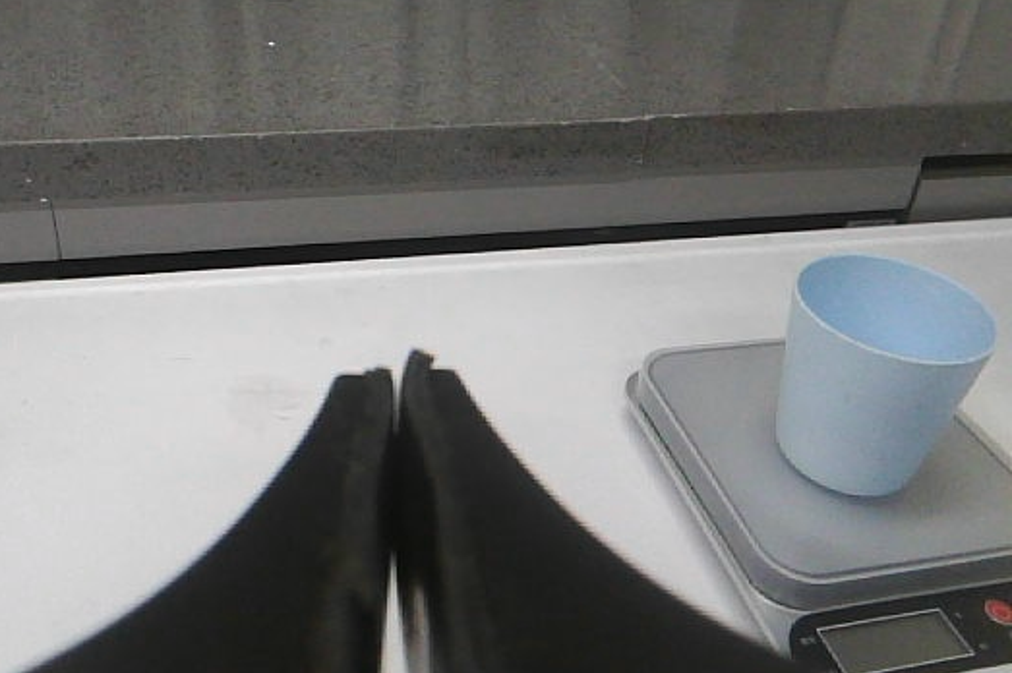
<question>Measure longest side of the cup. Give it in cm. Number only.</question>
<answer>9.8</answer>
